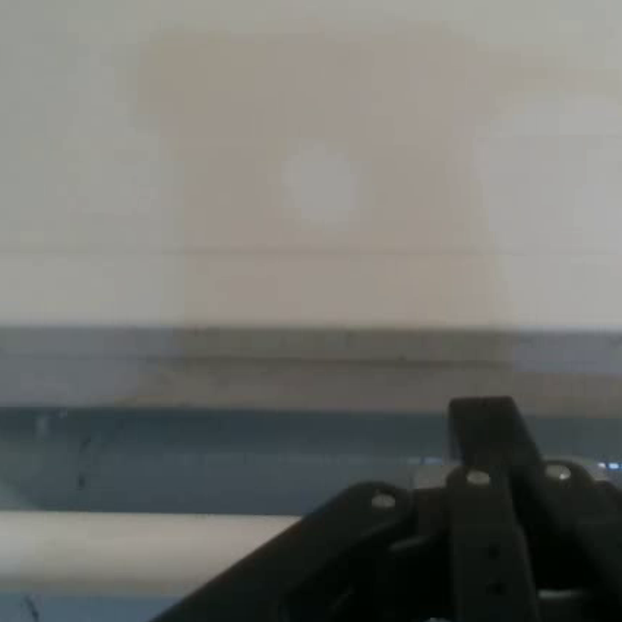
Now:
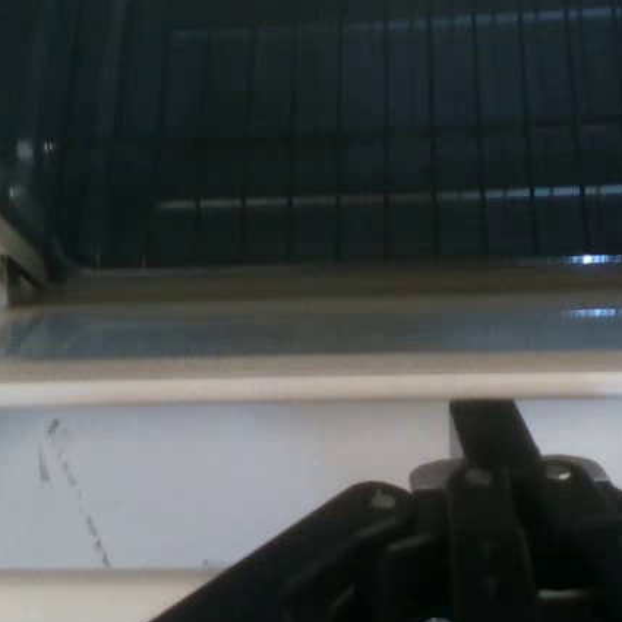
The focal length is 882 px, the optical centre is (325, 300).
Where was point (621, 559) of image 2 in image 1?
on the gripper
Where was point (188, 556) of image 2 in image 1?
out of view
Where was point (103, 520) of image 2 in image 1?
out of view
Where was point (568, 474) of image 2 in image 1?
on the gripper
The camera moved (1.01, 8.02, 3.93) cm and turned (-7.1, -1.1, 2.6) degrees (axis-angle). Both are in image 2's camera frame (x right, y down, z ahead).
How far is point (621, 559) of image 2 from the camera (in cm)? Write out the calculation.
Match in image 1: it moves with the camera, so can't triangulate
Depth ≈ 10.9 cm
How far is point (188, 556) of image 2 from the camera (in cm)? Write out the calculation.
Match in image 1: out of view, so can't triangulate
Depth ≈ 41.6 cm
